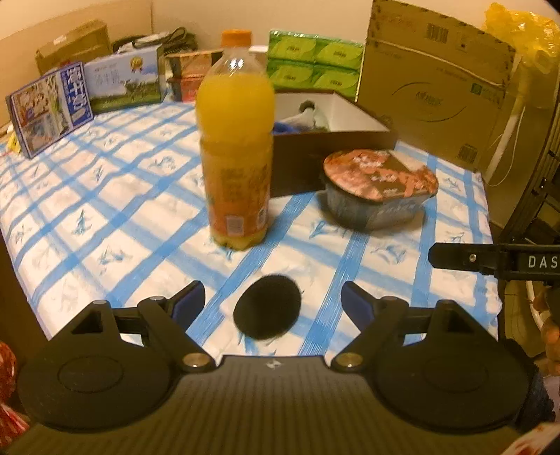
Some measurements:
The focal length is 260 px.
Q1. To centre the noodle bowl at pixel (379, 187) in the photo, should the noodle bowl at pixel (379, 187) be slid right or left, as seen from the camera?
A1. Left

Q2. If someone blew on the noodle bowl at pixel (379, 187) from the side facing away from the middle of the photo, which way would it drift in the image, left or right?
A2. Left

